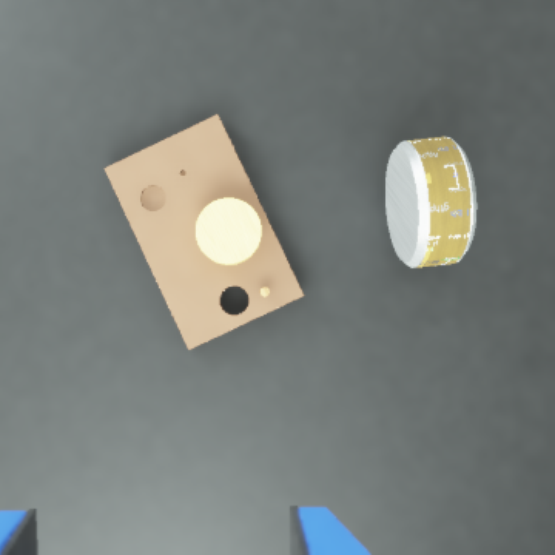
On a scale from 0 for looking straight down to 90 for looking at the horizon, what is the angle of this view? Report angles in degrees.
3
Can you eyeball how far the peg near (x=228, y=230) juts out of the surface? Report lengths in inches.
0.6
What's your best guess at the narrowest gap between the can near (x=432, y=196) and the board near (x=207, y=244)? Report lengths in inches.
2.8
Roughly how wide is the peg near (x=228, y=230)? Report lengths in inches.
1.8
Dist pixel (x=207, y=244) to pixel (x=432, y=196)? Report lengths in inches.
6.0
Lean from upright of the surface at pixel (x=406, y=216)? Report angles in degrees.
0
